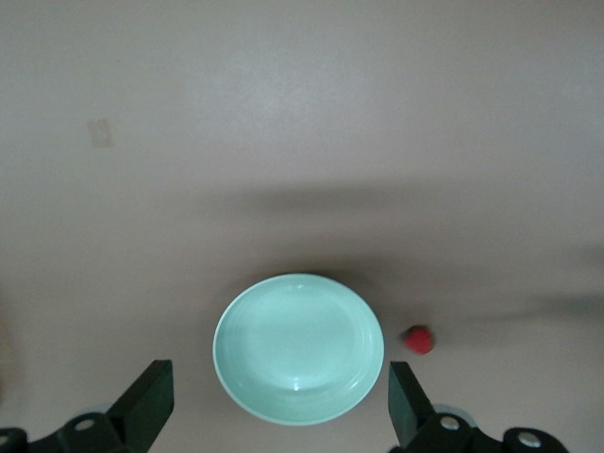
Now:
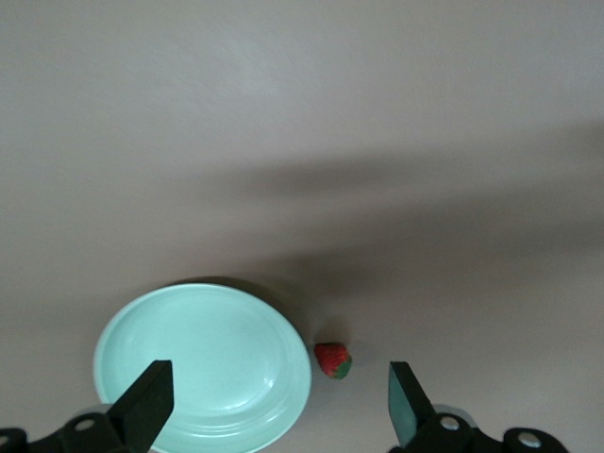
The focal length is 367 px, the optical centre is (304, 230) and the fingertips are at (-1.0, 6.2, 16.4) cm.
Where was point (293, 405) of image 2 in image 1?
[369, 373]
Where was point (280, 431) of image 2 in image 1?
[360, 396]
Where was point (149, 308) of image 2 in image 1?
[253, 298]
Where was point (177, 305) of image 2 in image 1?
[275, 294]
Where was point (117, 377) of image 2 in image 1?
[227, 361]
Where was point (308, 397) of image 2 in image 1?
[381, 368]
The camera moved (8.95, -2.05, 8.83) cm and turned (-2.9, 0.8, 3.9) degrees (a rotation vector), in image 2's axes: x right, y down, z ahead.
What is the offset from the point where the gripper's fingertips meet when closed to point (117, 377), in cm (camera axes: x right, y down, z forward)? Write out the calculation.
Match in image 1: (227, 361)
Lens distortion: small
With the camera's turn undone = (227, 361) rotated by (2.9, -0.8, -3.9) degrees = (231, 346)
Shift in x = 231 − 117 = 114 px
Pixels from centre = 231 − 304 = -73 px
Depth = (focal length × move right − pixels from centre × move ahead) / shift = (367 × 8.95 − (-73) × 8.83) / 114 = (3284.65 − (-644.59)) / 114 = 3929.24 / 114 = 34.5 cm
Right of the camera ≈ -17.9 cm
Down from the camera ≈ 13.9 cm
Offset = (right, down, depth) − fingertips = (-17.9, 13.9, 34.5) − (-1.0, 6.2, 16.4) = (-16.9, 7.7, 18.1) cm
If I closed now, would that point be between the fingertips? no
